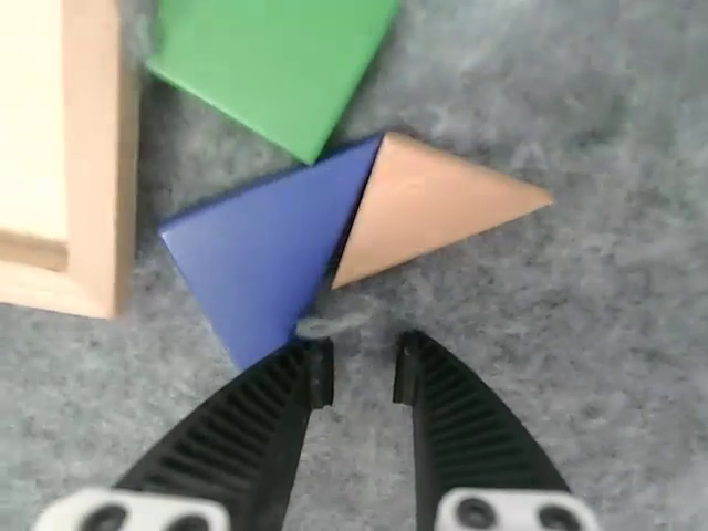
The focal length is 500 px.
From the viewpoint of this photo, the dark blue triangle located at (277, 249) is 11.2 cm away.
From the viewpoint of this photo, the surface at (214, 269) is 11.2 cm away.
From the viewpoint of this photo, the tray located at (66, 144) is 9.9 cm away.
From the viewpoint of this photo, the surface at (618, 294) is 12.7 cm away.
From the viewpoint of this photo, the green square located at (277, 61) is 9.5 cm away.
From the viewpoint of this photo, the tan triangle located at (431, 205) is 10.8 cm away.
